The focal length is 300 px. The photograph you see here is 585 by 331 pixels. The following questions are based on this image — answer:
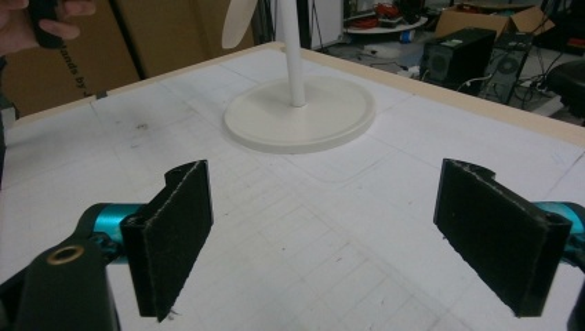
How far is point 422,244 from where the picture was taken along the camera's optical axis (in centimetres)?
22.9

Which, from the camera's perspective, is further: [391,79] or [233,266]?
[391,79]

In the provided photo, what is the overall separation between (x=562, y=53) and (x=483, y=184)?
2859 millimetres

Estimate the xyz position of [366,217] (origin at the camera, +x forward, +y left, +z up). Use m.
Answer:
(0.258, -0.064, -0.045)

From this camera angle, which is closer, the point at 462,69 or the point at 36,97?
the point at 36,97

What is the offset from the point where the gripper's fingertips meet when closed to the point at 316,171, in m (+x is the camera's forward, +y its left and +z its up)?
(0.202, -0.017, 0.000)

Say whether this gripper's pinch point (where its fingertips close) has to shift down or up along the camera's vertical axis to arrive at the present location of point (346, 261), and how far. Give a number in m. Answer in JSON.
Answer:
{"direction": "down", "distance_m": 0.066}

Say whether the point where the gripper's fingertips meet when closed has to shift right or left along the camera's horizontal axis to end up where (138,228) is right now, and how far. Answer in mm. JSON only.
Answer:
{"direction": "left", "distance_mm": 41}

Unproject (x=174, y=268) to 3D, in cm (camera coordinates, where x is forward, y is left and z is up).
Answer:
(7.4, 2.9, -2.5)

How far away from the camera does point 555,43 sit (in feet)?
7.007

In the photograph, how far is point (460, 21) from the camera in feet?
7.455

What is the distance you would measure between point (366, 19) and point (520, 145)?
107.92 inches

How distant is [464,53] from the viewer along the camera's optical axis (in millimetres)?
1478

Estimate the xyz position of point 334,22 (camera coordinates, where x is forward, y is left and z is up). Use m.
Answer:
(2.554, -0.363, 1.217)

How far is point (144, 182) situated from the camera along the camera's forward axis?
32.9cm

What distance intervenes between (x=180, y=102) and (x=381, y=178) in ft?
1.169

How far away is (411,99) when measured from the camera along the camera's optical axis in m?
0.424

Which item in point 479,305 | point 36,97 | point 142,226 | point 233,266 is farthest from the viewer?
point 36,97

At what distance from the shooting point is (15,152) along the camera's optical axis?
1.354 feet

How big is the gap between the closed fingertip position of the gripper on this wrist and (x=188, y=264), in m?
0.053

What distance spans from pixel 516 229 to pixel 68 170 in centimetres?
43.7

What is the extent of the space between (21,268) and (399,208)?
1.065ft

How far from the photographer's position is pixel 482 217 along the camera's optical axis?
3.10 inches

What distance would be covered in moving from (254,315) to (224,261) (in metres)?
0.052

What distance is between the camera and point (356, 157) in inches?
12.84

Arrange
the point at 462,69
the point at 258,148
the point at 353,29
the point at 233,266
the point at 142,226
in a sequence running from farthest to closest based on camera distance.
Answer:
the point at 353,29 → the point at 462,69 → the point at 258,148 → the point at 233,266 → the point at 142,226
